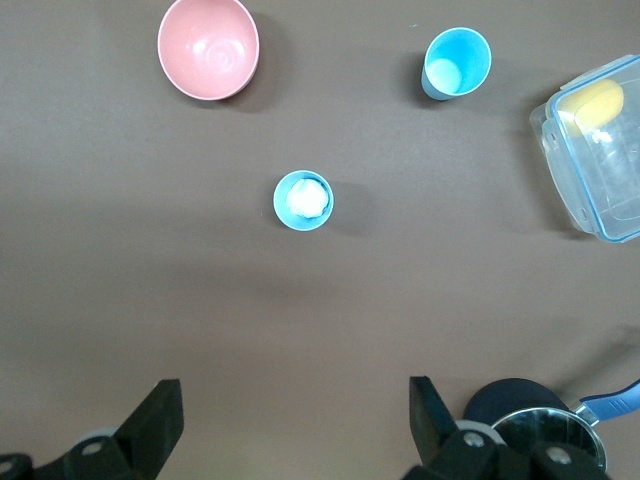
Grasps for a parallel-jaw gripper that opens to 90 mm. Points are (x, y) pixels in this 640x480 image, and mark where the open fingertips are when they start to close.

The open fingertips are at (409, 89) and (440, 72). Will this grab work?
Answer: Yes

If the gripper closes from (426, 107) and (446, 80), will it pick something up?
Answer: Yes

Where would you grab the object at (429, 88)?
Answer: [[427, 101], [440, 83]]

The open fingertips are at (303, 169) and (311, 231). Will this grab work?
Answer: Yes

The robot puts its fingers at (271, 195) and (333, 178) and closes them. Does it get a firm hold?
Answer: Yes

